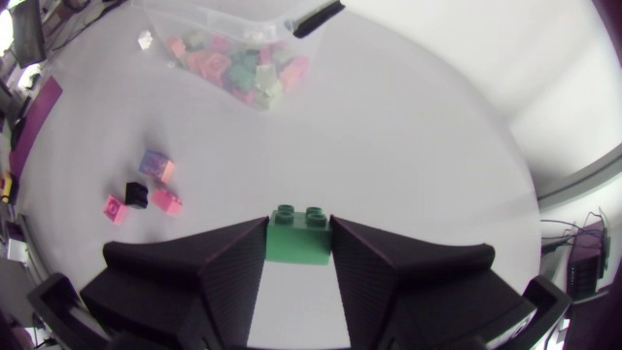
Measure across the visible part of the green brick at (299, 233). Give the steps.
True size: about 2.5 cm
Edges: (297, 264), (301, 212)
Size in the image = sqrt((301 - 297)^2 + (264 - 212)^2) = 52 px
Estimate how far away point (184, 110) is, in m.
0.32
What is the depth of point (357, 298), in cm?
6.2
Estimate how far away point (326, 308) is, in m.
0.24
